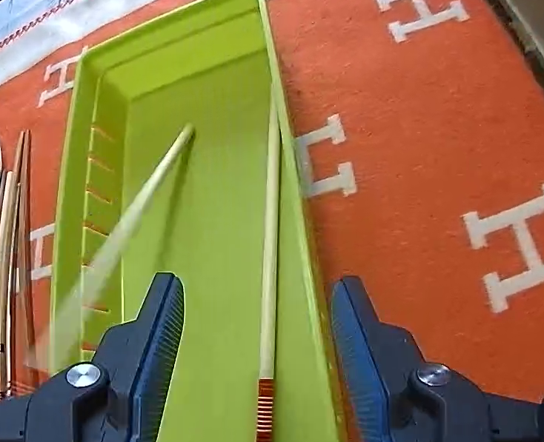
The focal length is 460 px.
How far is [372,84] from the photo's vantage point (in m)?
0.224

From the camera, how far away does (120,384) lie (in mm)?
80

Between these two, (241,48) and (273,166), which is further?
(241,48)

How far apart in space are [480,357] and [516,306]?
25 mm

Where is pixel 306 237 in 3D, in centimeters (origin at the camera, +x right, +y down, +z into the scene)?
(1.2, 0.6, 16.0)

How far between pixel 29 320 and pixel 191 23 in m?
0.201

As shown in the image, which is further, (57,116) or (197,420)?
(57,116)

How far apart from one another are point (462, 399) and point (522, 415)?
0.053 feet

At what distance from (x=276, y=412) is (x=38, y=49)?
1.188ft

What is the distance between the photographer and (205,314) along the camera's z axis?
20.6 centimetres

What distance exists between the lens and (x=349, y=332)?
103mm

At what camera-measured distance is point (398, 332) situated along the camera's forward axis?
96 mm

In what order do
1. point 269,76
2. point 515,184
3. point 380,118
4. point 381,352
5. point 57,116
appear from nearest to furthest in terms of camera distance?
point 381,352 → point 515,184 → point 380,118 → point 269,76 → point 57,116

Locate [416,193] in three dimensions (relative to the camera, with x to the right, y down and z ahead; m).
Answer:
(0.065, -0.011, 0.195)

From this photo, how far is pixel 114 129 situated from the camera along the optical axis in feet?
0.837

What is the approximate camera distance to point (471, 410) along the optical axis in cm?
7.1

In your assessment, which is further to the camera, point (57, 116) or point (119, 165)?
point (57, 116)

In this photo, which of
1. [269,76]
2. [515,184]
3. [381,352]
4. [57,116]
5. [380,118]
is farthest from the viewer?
[57,116]

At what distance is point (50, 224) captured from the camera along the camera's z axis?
0.871ft

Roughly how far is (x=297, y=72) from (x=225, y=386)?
6.60 inches

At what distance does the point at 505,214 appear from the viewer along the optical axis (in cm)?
17.7

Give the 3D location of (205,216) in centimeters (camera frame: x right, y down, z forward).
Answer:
(-3.3, -0.2, 22.6)

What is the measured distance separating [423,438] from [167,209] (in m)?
0.189
